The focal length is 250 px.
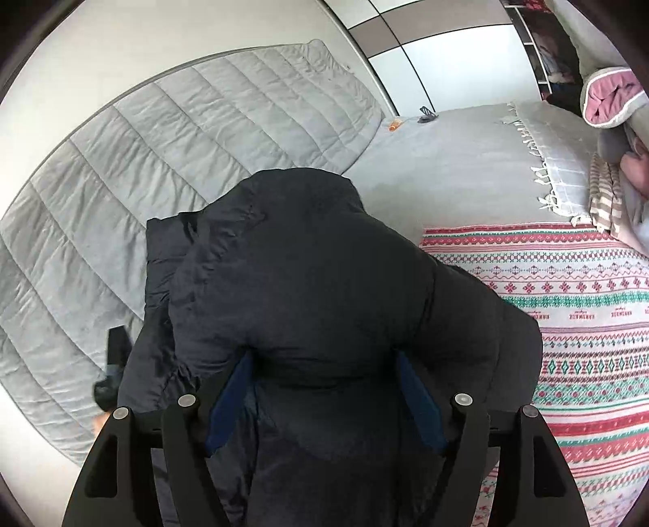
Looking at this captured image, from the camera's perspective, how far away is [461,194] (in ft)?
1.464

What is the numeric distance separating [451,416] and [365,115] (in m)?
1.171

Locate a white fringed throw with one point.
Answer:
(559,162)

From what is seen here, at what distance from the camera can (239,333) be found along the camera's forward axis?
0.377ft

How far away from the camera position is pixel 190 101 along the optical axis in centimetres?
43.7

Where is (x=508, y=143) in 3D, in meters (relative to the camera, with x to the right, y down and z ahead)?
(0.482, -0.364, 0.451)

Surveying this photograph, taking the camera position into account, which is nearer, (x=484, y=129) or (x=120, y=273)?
(x=120, y=273)

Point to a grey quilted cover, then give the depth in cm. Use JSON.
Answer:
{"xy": [181, 133], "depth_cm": 43.7}

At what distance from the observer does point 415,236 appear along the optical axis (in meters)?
0.448

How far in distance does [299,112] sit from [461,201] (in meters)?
0.575

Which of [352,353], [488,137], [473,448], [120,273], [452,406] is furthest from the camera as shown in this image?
[488,137]

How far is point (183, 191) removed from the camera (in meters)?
0.461

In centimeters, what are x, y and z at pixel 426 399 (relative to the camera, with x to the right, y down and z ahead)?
(3.6, 4.2, 7.8)

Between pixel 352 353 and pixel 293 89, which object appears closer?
pixel 352 353

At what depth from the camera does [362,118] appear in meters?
0.911

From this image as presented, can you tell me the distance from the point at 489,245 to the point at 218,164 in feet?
1.944

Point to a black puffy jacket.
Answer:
[304, 252]

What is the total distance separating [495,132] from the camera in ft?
1.701

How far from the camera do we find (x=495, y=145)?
18.65 inches

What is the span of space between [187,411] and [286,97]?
2.776 ft
